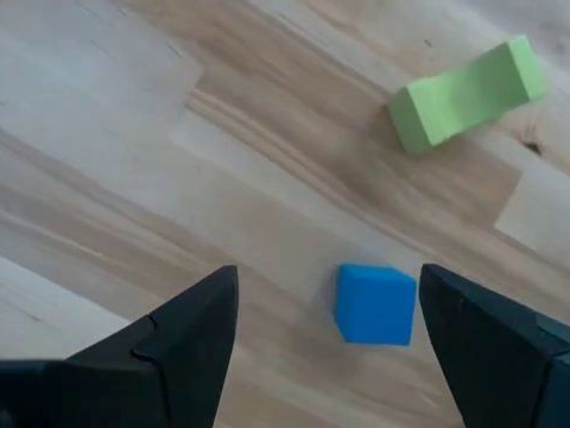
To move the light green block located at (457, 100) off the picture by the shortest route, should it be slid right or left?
right

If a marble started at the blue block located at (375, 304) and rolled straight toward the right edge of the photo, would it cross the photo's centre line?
no

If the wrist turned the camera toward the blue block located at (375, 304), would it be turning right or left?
right

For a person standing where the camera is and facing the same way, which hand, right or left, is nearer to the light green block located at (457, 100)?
right

